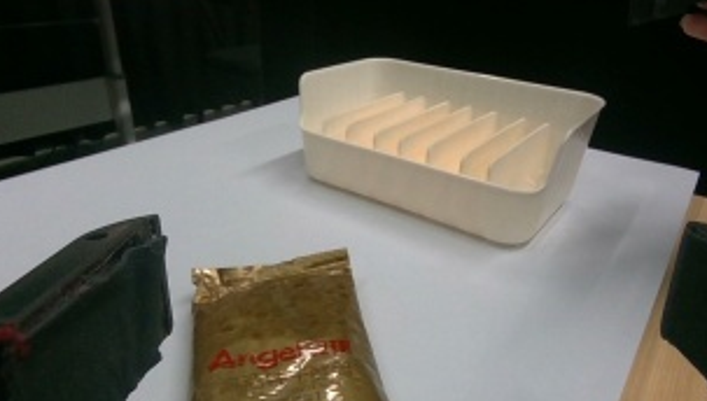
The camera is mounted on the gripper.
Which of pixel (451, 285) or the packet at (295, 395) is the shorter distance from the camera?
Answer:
the packet at (295, 395)
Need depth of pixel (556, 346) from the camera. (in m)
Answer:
around 0.278 m
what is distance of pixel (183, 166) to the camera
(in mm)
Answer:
around 494 mm
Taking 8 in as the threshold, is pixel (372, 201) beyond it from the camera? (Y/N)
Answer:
Y
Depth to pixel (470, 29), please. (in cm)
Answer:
around 108.2 cm
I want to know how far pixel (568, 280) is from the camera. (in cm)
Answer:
around 33.5 cm
